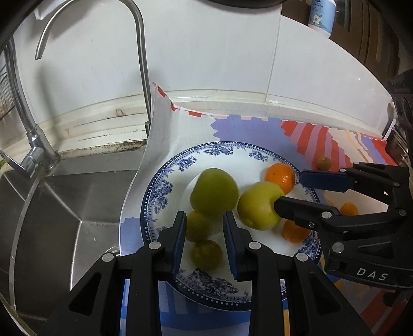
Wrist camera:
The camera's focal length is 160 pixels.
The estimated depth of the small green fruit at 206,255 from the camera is 12.2 centimeters.
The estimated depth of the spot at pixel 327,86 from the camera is 26.0 centimeters.
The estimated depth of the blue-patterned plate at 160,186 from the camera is 18.5 centimeters.
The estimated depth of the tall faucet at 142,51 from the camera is 13.6 centimeters.
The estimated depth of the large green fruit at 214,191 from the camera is 14.1 centimeters.
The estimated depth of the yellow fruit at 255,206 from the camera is 14.2 centimeters.
